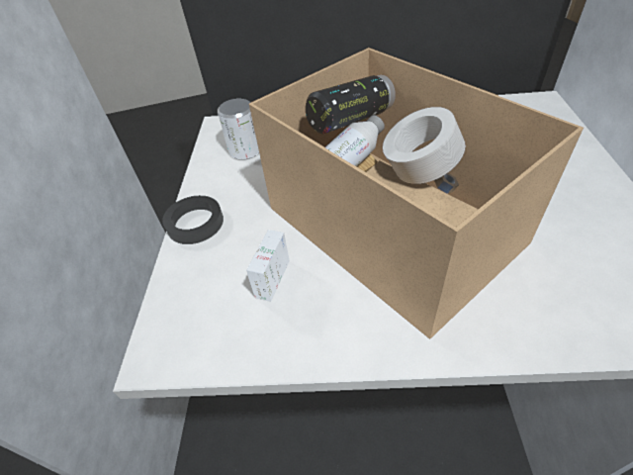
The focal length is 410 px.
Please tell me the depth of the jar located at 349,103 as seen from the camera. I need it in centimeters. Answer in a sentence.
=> Measured from the camera, the jar located at 349,103 is 63 cm away.
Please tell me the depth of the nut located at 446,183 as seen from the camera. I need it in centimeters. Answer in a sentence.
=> Measured from the camera, the nut located at 446,183 is 65 cm away.
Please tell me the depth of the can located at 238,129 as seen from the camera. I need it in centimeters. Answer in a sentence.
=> Measured from the camera, the can located at 238,129 is 84 cm away.
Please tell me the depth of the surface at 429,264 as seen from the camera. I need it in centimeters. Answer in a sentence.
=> Measured from the camera, the surface at 429,264 is 48 cm away.
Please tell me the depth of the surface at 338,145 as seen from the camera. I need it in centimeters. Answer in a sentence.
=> Measured from the camera, the surface at 338,145 is 63 cm away.
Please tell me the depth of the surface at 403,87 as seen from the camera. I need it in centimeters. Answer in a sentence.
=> Measured from the camera, the surface at 403,87 is 71 cm away.
